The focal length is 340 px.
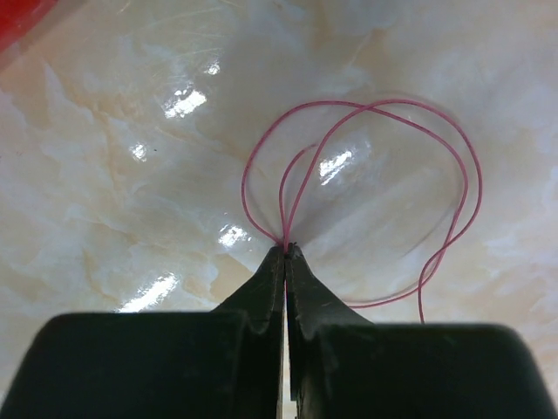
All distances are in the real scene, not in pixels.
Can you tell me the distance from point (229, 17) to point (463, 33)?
75mm

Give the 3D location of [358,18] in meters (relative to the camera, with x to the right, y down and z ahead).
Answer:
(0.024, -0.060, 0.105)

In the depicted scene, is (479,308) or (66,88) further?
(479,308)

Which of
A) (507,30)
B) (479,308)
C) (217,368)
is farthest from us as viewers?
(479,308)

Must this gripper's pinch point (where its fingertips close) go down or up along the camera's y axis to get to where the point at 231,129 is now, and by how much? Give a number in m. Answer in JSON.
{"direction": "up", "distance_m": 0.048}

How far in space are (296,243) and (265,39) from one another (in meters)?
0.081

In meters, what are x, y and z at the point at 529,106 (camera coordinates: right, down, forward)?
(0.090, -0.038, 0.123)

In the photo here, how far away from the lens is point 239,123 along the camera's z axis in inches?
4.74

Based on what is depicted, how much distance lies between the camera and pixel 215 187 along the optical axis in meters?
0.133

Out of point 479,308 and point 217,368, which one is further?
point 479,308

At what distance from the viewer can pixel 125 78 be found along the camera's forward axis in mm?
110

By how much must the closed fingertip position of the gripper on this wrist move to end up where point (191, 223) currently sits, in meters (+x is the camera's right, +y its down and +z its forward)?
(-0.039, -0.013, -0.009)

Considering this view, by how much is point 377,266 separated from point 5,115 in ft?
0.513

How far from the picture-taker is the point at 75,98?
0.368 ft

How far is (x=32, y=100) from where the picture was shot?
0.367ft

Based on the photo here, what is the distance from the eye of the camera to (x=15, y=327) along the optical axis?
6.53 inches

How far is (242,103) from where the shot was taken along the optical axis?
117 millimetres

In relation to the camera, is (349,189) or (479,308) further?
(479,308)

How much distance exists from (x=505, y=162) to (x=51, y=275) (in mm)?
199

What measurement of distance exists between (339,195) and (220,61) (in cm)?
6.7

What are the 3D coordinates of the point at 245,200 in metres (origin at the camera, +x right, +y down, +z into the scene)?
(-0.015, -0.004, 0.136)

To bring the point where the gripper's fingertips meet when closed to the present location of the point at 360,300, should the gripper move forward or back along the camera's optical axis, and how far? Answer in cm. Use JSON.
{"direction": "forward", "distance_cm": 2.1}

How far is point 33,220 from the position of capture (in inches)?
5.33

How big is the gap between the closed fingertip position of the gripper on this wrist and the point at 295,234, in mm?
10

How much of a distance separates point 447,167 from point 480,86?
0.031 meters

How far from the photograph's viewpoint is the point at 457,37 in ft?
0.361

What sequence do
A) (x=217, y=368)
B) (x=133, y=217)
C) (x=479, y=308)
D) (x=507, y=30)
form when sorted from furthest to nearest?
1. (x=479, y=308)
2. (x=133, y=217)
3. (x=507, y=30)
4. (x=217, y=368)
